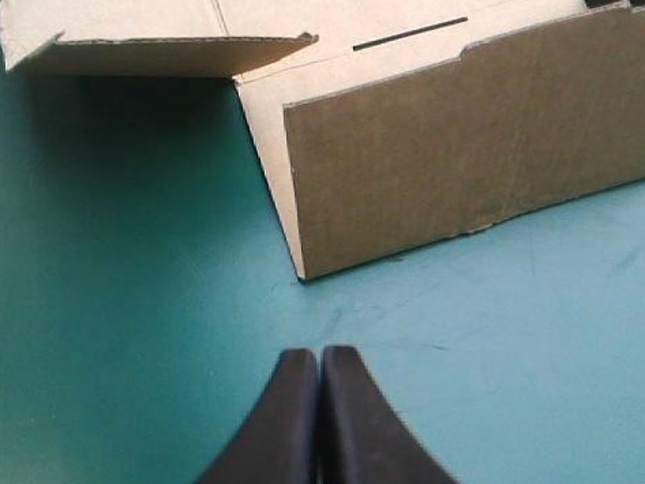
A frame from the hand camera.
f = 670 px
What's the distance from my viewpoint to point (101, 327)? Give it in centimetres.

26.7cm.

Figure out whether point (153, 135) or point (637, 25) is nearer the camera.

Point (637, 25).

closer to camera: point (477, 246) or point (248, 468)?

Point (248, 468).

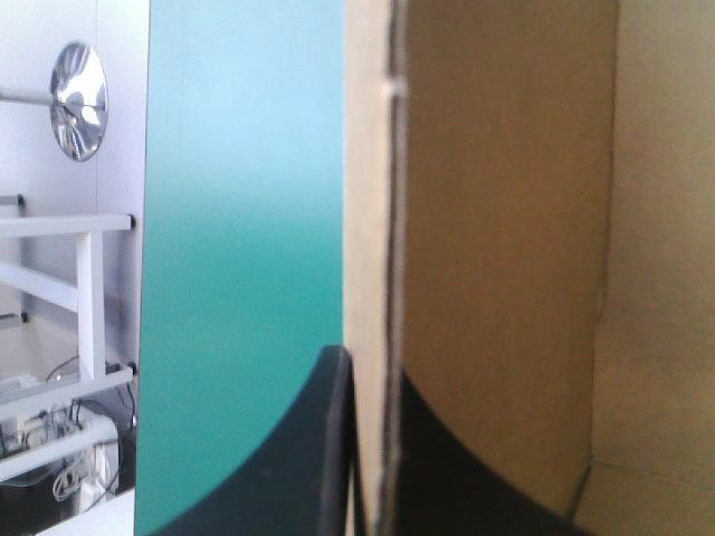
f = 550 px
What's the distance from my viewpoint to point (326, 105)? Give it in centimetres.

37.4cm.

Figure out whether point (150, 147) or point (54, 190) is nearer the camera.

Point (150, 147).

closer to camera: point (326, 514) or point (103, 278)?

Point (326, 514).

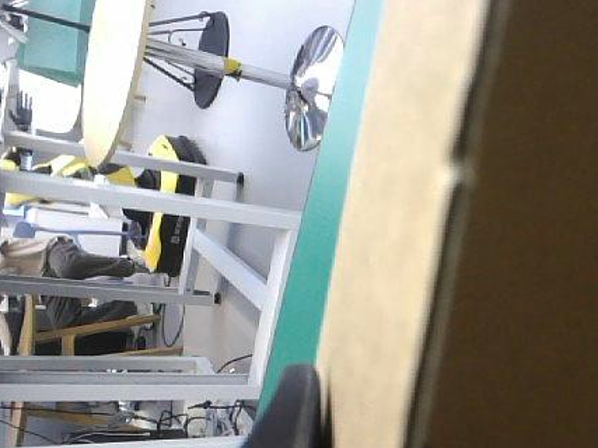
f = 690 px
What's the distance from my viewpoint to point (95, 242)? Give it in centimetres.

365.0cm.

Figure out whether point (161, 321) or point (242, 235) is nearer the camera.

Point (242, 235).

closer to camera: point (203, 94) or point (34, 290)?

Point (34, 290).

